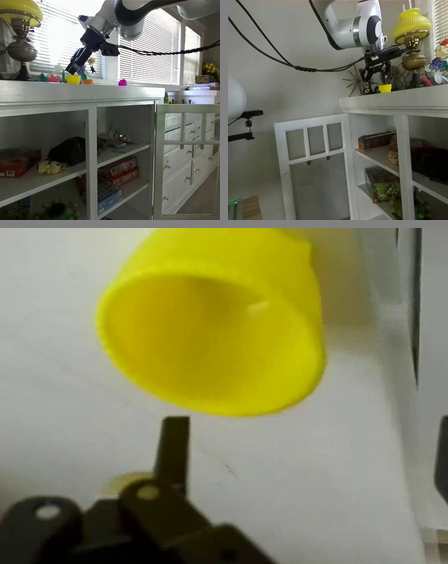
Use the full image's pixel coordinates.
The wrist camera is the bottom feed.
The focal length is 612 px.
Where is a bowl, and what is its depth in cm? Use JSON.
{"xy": [209, 321], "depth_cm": 17.9}
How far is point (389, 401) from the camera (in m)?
0.21
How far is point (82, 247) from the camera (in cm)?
18.2
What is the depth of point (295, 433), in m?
0.24
